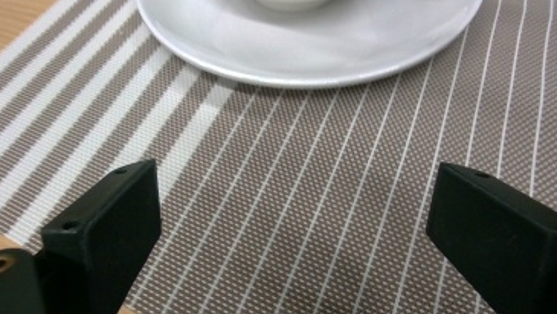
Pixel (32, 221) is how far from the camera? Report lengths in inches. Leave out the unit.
5.5
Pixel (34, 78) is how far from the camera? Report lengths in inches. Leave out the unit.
7.2
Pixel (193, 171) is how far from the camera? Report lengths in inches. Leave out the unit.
5.9
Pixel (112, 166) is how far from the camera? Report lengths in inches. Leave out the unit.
6.0
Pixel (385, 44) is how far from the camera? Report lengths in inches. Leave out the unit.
7.0
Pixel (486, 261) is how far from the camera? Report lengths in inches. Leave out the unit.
3.1
